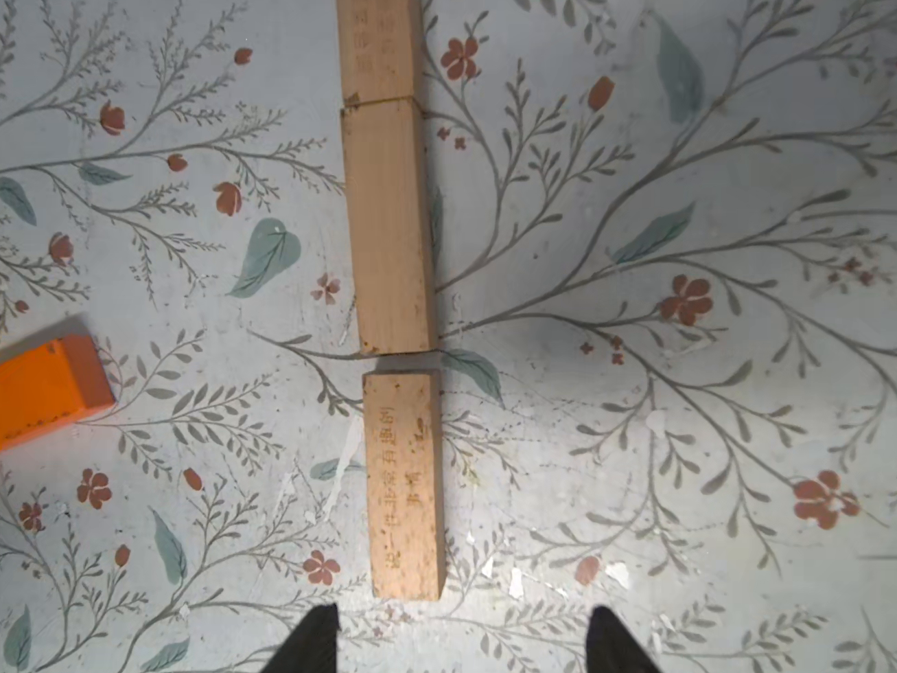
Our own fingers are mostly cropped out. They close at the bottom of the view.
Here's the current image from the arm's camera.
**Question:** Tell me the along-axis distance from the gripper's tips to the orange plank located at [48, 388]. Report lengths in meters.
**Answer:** 0.095 meters more.

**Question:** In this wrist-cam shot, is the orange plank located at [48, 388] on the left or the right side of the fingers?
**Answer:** Going by the photo, left.

